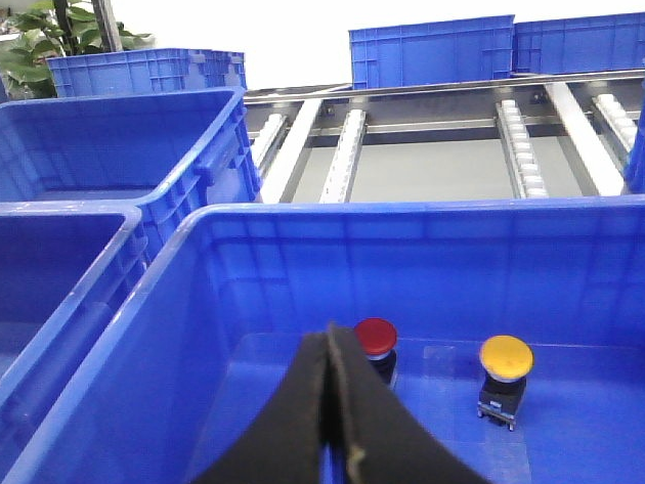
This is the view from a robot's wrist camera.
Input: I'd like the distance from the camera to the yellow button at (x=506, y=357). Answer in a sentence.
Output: The yellow button at (x=506, y=357) sits about 39.4 cm away.
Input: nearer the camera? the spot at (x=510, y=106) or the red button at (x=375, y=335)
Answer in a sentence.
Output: That's the red button at (x=375, y=335).
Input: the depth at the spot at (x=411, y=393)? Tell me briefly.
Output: Estimated at 47.4 cm.
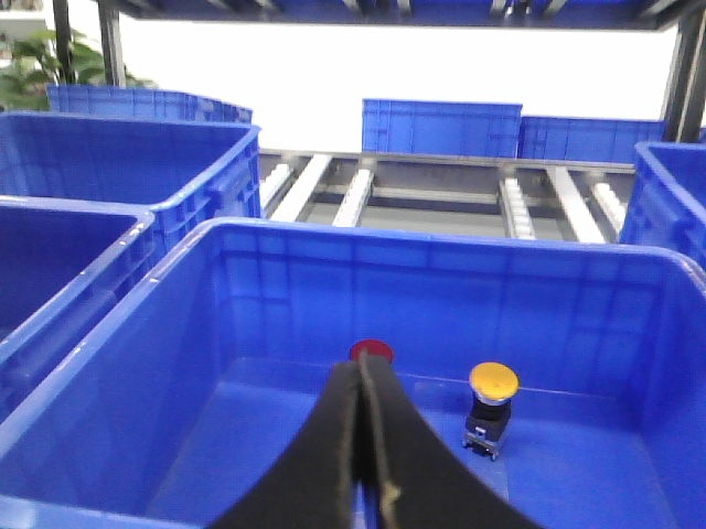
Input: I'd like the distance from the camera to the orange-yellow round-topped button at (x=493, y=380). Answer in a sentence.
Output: The orange-yellow round-topped button at (x=493, y=380) sits about 44.3 cm away.
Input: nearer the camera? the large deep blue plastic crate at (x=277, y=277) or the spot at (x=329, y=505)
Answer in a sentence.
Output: That's the spot at (x=329, y=505).
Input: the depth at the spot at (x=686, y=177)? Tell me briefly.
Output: Estimated at 73.6 cm.
